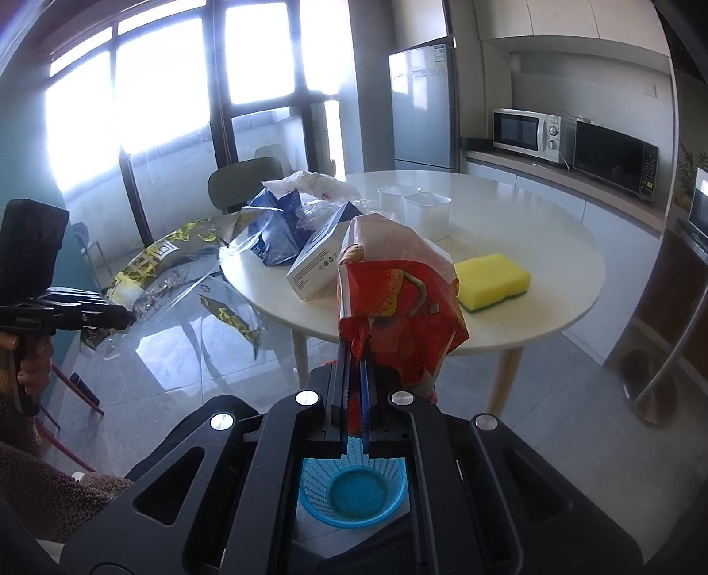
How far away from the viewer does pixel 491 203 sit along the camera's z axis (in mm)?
517

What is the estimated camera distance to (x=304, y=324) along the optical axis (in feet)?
0.83

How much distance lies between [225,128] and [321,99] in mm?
798

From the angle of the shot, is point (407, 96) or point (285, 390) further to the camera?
point (407, 96)

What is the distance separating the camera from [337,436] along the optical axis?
0.06m

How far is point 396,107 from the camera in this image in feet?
4.88

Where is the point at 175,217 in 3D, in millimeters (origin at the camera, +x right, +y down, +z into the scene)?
(-1697, -597, 2173)

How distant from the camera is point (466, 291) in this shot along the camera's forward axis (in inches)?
9.52

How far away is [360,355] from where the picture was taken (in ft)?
0.32

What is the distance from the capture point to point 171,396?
95.8cm

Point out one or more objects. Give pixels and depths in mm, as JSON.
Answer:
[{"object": "crumpled red snack wrapper", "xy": [398, 309], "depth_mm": 103}, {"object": "round table", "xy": [553, 274], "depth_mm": 278}]

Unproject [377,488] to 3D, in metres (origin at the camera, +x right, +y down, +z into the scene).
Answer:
(0.074, 0.623, 0.638)

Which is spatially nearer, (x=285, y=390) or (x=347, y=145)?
(x=285, y=390)

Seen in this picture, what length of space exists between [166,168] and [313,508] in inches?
102.94

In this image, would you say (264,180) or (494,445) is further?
(264,180)

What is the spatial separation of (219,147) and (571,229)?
214.9 cm

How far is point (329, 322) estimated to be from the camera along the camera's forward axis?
253mm

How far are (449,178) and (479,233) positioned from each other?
0.42 meters
